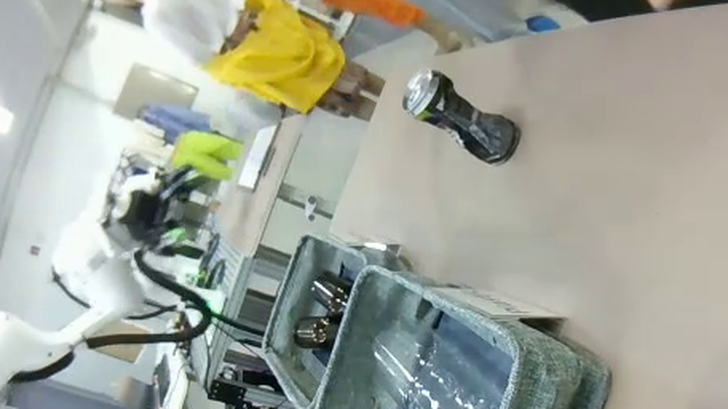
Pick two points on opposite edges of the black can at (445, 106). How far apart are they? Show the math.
True size ≈ 14.2 cm
Opposite edges: (409, 82), (513, 152)
Size in pixels = √((513 - 409)² + (152 - 82)²) = 125 px
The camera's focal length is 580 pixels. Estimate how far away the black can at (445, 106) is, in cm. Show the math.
Depth = focal length × true size / size in pixels = 580 × 14.2 / 125 = 65.9 cm
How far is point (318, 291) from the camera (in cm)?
93.9
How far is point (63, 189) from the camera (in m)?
4.468
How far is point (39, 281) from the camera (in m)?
4.373
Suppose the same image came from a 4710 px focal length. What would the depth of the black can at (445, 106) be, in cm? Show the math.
Depth = focal length × true size / size in pixels = 4710 × 14.2 / 125 = 535.1 cm
